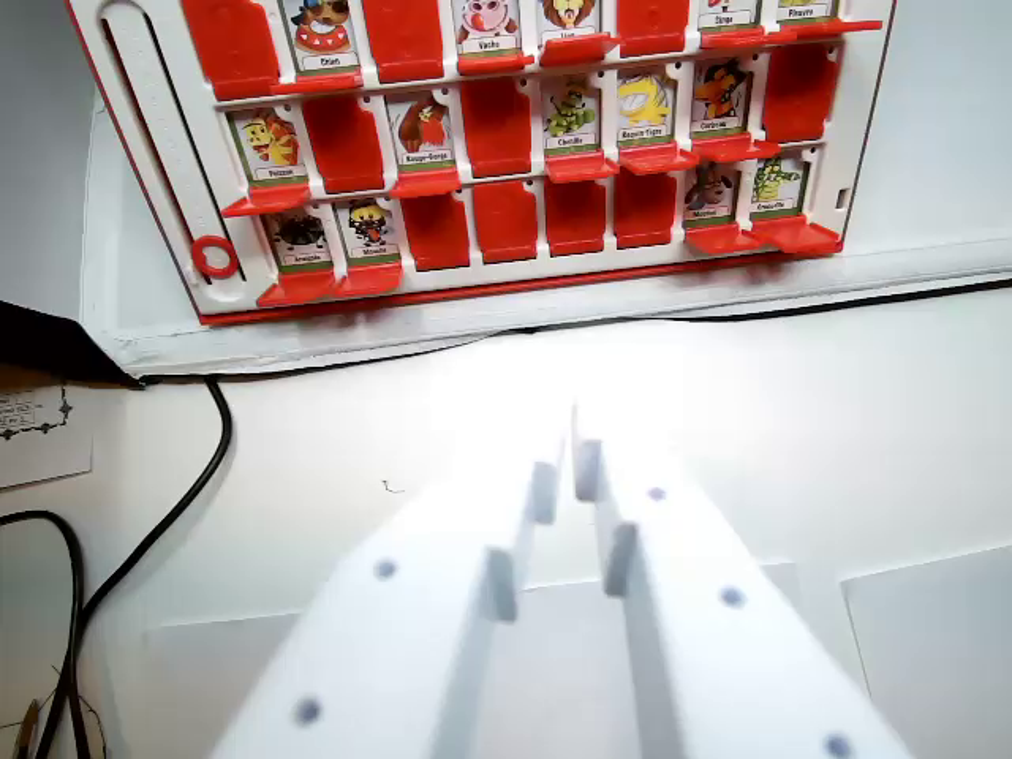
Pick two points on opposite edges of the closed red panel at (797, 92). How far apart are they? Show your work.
True span ≈ 3.0 cm
Edge pixels: (765, 89), (834, 96)
Apparent span = √((834 − 765)² + (96 − 89)²) = 69 px
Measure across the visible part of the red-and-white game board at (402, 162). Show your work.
True span ≈ 31.4 cm
Edge pixels: (132, 162), (860, 162)
Apparent span = 860 − 132 = 728 px
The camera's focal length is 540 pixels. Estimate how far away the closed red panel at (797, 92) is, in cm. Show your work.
Distance from the camera = focal length × true span ÷ apparent span = 540 × 3.0 ÷ 69 = 23.5 cm
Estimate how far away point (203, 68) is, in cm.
21.0
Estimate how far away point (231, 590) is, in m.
0.252
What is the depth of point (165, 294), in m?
0.274
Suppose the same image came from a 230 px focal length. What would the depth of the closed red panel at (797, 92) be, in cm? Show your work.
Distance from the camera = focal length × true span ÷ apparent span = 230 × 3.0 ÷ 69 = 10.0 cm
